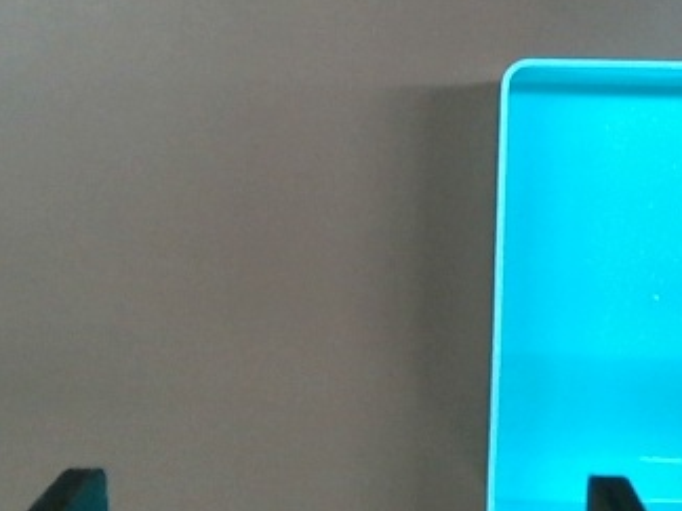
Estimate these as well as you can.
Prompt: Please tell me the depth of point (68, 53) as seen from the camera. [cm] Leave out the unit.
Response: 55.6

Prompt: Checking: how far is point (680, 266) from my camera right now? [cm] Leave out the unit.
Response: 54.5

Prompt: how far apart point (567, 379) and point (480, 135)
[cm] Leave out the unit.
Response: 18.2

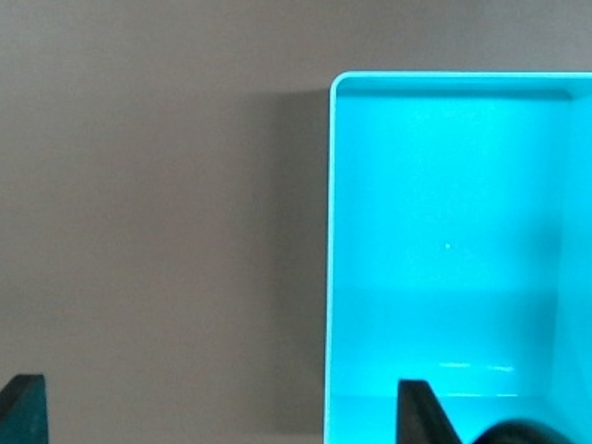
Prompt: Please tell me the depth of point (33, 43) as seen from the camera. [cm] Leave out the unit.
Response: 52.0

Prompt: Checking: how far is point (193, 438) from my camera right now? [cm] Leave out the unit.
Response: 60.5

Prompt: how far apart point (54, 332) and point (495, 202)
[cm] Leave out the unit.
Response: 43.9

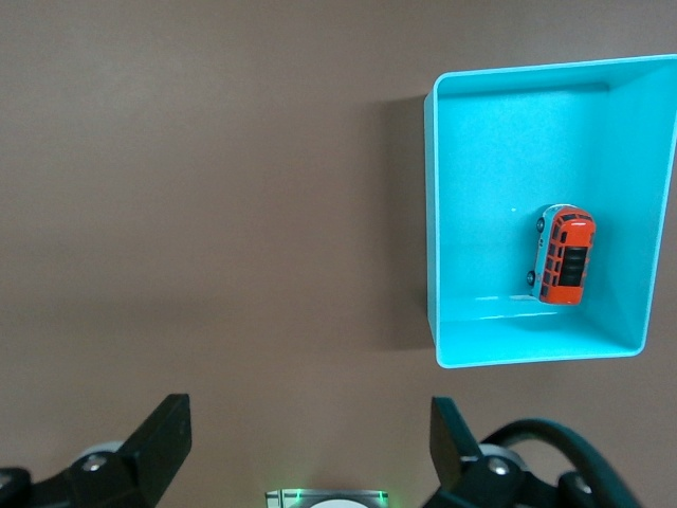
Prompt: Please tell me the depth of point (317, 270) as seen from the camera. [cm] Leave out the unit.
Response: 54.9

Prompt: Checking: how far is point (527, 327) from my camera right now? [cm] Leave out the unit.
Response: 53.6

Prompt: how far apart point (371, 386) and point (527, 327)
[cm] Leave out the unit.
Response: 23.1

